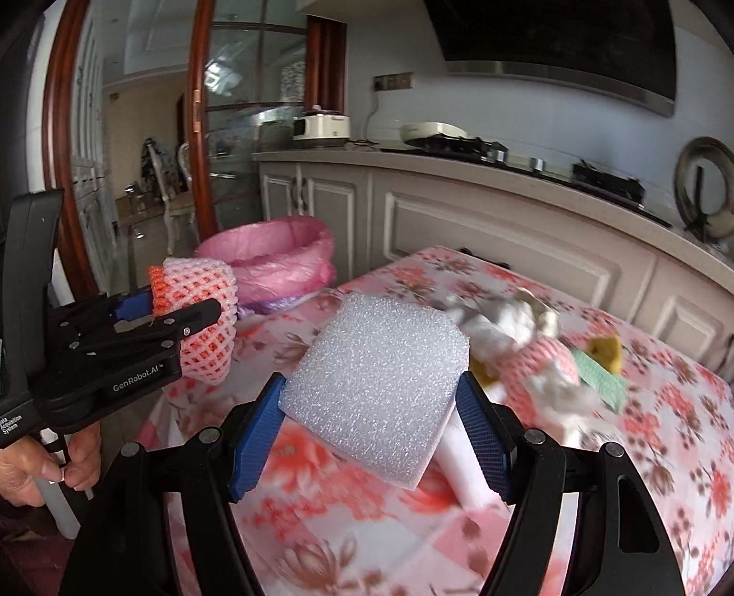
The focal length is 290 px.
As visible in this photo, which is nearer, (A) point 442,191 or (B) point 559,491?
(B) point 559,491

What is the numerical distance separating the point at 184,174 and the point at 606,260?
12.784 feet

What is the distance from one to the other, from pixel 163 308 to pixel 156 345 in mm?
59

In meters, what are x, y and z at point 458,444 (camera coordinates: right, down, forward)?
(0.068, 0.109, 0.191)

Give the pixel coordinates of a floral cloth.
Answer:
(656, 442)

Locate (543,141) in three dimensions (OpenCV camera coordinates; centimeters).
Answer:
(65.1, -58.8, 83.5)

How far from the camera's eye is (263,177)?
49.34 inches

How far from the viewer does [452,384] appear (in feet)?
0.358

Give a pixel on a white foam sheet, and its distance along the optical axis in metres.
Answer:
[380, 376], 0.114 metres

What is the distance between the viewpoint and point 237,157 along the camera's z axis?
130.9 centimetres

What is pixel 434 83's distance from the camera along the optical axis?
1.034 m

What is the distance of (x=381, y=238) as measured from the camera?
2.794 feet

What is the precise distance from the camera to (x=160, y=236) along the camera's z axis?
2.730m

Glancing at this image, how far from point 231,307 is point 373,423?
152 mm

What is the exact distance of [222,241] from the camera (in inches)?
20.65

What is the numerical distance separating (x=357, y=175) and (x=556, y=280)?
613 millimetres

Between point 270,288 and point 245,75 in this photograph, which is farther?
point 245,75

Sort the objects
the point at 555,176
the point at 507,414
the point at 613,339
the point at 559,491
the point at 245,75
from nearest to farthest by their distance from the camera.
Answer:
the point at 559,491
the point at 507,414
the point at 613,339
the point at 555,176
the point at 245,75

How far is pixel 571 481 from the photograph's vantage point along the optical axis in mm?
54
